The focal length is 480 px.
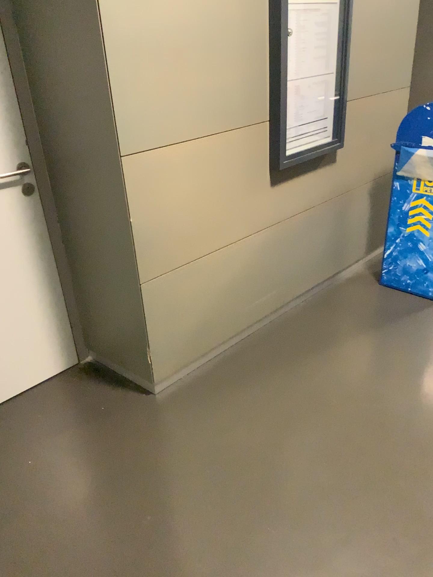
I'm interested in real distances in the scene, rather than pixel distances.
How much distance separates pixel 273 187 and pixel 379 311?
3.23 ft

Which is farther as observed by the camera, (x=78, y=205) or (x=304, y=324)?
(x=304, y=324)

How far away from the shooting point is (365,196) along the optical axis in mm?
3002

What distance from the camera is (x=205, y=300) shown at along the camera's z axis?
2248 millimetres

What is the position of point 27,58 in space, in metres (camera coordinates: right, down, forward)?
(-0.71, -0.84, 1.81)

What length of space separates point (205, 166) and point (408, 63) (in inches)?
67.8

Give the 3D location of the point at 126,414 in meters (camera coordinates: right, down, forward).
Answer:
(-0.39, 0.58, 2.09)

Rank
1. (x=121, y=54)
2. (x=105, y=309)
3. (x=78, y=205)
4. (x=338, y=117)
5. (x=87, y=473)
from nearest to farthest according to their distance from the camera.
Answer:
(x=121, y=54) < (x=87, y=473) < (x=78, y=205) < (x=105, y=309) < (x=338, y=117)

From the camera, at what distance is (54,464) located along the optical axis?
1.86 meters

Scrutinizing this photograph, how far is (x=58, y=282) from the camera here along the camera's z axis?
2.22 m

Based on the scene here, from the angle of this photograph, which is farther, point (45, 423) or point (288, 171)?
point (288, 171)

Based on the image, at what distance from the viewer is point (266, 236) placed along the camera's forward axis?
2422 millimetres

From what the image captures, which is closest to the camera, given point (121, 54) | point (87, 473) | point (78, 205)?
point (121, 54)

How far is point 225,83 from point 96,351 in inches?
54.6

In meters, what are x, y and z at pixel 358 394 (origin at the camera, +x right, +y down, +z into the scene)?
(0.63, 0.50, 2.12)

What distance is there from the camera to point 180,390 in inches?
87.9

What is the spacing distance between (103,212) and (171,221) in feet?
0.88

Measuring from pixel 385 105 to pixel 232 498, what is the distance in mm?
2365

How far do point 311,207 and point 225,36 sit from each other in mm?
1060

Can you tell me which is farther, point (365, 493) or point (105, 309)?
point (105, 309)

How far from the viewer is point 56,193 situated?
2.06 m

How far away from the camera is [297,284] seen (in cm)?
277

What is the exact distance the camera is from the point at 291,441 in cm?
190
